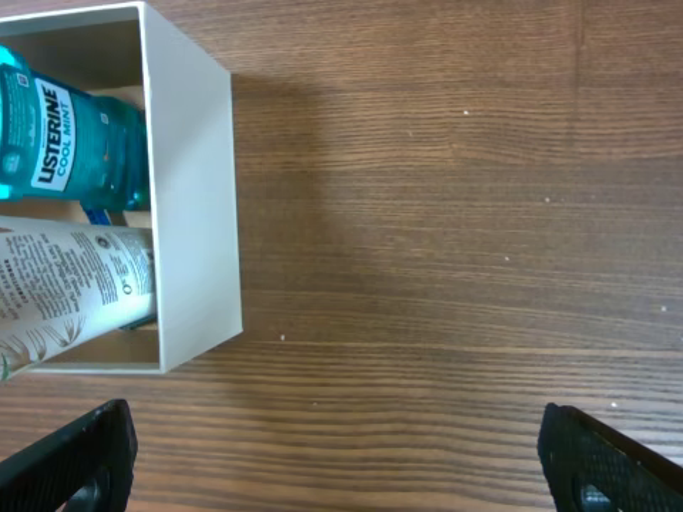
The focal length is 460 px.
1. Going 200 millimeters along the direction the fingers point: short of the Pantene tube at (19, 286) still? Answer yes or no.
no
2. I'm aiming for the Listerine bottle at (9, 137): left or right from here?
left
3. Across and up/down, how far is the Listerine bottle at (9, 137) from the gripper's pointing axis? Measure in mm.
163 millimeters to the left, then 32 millimeters up
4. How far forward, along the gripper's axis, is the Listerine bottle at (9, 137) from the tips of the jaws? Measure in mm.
~148 millimeters
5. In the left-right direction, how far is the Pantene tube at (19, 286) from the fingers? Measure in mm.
126 millimeters to the left
